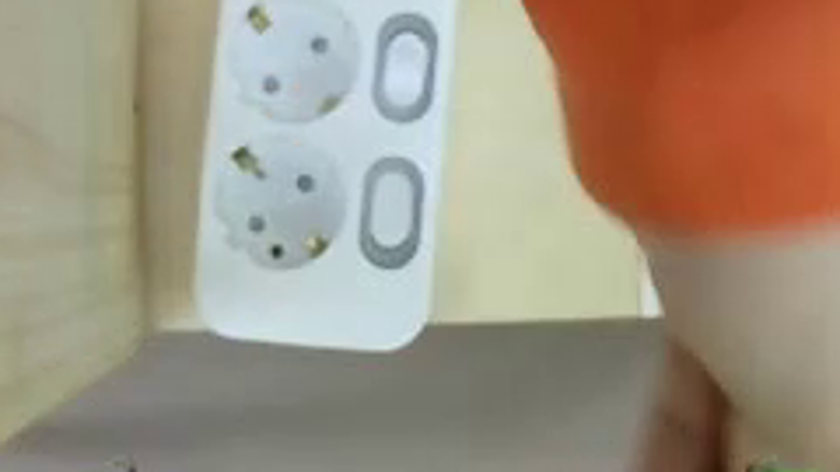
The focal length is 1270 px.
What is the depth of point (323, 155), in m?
0.365
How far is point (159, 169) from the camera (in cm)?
40.9
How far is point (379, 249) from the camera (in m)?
0.364
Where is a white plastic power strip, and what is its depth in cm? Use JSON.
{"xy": [337, 5], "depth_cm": 36.6}
